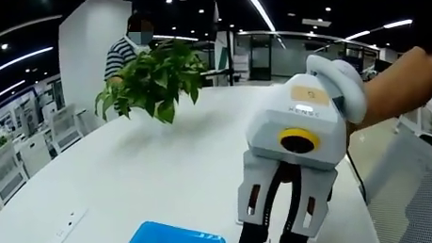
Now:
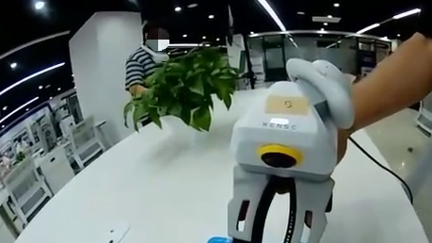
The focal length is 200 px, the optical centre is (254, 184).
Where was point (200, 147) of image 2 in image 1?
[165, 139]
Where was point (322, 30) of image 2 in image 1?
[311, 33]
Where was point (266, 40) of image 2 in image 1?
[254, 39]
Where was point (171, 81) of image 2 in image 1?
[141, 73]
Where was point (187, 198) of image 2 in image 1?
[141, 186]
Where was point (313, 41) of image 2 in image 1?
[302, 44]
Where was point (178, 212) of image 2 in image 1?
[130, 199]
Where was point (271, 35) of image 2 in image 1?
[259, 34]
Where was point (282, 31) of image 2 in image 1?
[271, 31]
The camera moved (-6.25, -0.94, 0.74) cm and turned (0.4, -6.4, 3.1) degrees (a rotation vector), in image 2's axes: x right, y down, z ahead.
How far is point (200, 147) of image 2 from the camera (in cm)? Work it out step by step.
Same point in image 1: (165, 139)
Lens distortion: too large to triangulate
Depth by eye ~ 64.5 cm
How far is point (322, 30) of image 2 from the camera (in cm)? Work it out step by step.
Same point in image 1: (311, 33)
Lens distortion: too large to triangulate
Depth by eye ~ 426.0 cm
